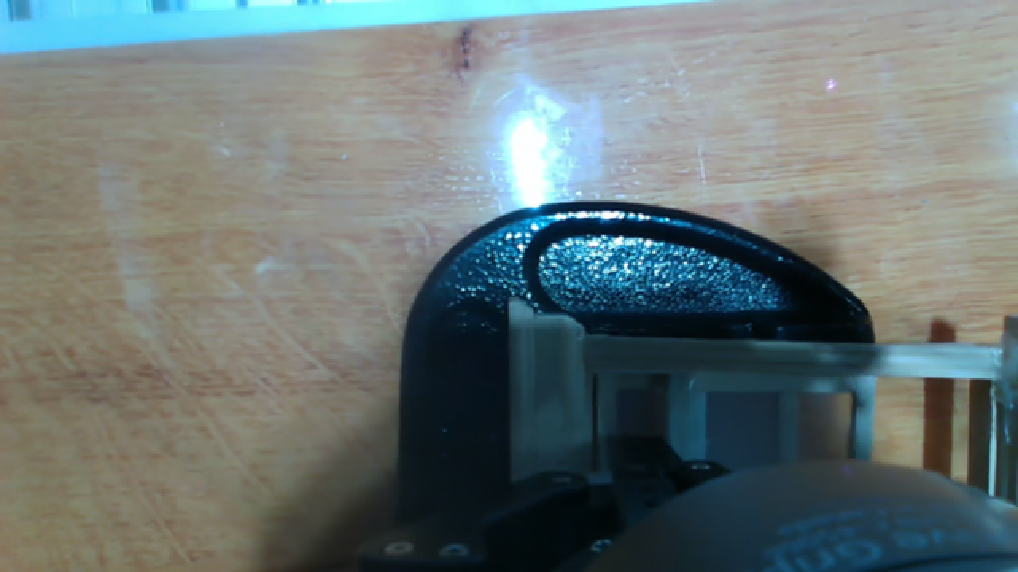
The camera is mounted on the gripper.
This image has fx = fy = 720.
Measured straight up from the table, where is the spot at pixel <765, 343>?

Roughly 28 mm

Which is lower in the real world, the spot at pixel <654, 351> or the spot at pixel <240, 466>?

The spot at pixel <240, 466>

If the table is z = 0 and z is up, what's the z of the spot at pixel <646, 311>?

Roughly 18 mm

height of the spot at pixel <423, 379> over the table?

Roughly 15 mm

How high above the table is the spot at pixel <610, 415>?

Roughly 27 mm

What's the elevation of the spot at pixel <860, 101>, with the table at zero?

Roughly 0 mm

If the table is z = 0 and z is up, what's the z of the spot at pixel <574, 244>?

Roughly 17 mm

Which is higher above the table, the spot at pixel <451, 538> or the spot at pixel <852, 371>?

The spot at pixel <451, 538>

